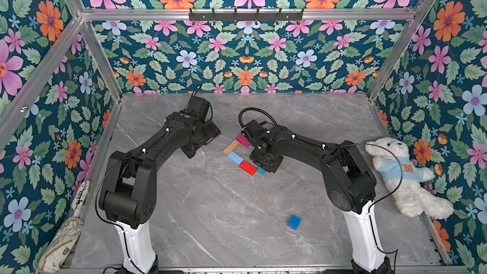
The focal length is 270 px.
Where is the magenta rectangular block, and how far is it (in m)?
(241, 138), 1.062 m
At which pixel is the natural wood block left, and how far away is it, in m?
(235, 144), 1.048 m
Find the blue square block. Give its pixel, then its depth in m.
(294, 223), 0.859 m
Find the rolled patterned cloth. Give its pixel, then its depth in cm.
(57, 254), 77.9 cm
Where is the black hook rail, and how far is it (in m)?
(257, 16), 0.939 m
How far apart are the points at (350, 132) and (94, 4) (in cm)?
108.3
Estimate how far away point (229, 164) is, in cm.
100.2
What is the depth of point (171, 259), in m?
0.801
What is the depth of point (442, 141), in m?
0.870
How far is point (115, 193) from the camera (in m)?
0.513
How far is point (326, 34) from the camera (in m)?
1.031
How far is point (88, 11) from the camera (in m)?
0.945
